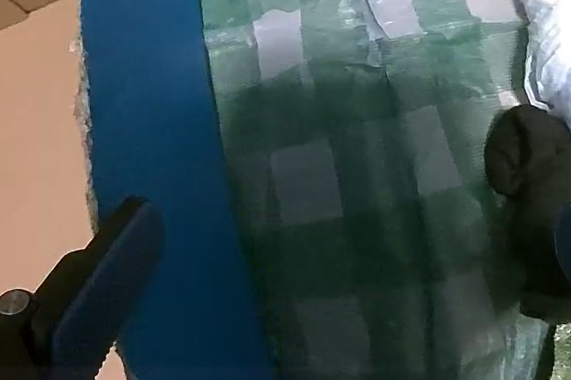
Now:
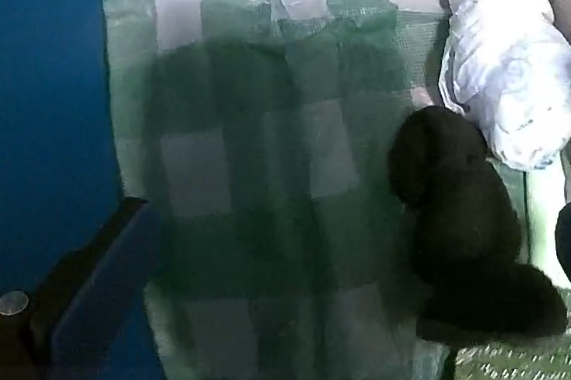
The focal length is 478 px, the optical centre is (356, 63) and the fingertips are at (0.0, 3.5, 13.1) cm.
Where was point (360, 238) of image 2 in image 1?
[462, 230]
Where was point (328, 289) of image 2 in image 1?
[434, 280]
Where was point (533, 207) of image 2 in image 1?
out of view
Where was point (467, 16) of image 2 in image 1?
[545, 22]
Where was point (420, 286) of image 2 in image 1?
[520, 271]
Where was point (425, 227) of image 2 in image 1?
[522, 215]
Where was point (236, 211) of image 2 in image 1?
[346, 214]
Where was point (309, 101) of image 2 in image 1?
[407, 109]
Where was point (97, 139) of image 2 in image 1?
[209, 157]
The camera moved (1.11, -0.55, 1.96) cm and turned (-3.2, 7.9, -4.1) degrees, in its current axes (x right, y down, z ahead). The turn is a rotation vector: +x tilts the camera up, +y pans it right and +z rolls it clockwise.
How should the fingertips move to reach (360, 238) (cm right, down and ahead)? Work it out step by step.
Same point in image 1: (462, 230)
Lens distortion: too large to triangulate
Estimated depth ≈ 16.3 cm
Right of the camera ≈ 0.1 cm
Down from the camera ≈ 6.3 cm
Offset = (right, down, depth) - fingertips = (0.1, 6.3, 16.3) - (0.0, 3.5, 13.1) = (0.1, 2.8, 3.2) cm
Between the fingers? no
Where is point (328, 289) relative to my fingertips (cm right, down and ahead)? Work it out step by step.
Same point in image 1: (434, 280)
Lens distortion: large, but it mostly cancels out here
Corrected for the turn = (434, 280) rotated by (3.2, -7.9, 4.1) degrees = (352, 249)
Parallax in y = 249 - 289 = -40 px
Pixels from centre = 249 - 63 = 186 px
Depth = (focal length * move down - pixels from centre * move ahead) / parallax = (478 * (-0.55) - 186 * 1.96) / (-40) = (-262.9 - 364.56) / (-40) = -627.46 / (-40) = 15.7 cm
Right of the camera ≈ -1.0 cm
Down from the camera ≈ 8.1 cm
Offset = (right, down, depth) - fingertips = (-1.0, 8.1, 15.7) - (0.0, 3.5, 13.1) = (-1.0, 4.6, 2.6) cm
Between the fingers? no
